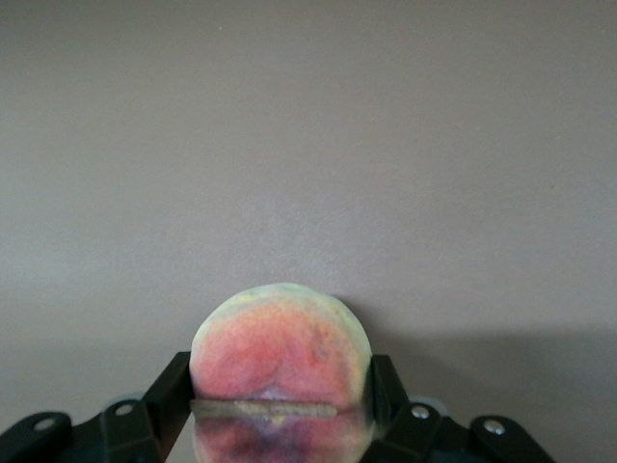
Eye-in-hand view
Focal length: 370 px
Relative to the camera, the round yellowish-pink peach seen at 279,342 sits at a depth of 0.131 meters.
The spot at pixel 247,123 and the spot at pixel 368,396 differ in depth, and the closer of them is the spot at pixel 368,396.
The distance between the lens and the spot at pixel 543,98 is 0.192 meters.
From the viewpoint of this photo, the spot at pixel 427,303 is 0.187 meters away.
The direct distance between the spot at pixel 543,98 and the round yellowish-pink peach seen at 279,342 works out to 0.181 meters.
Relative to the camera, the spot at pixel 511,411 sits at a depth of 0.170 meters.
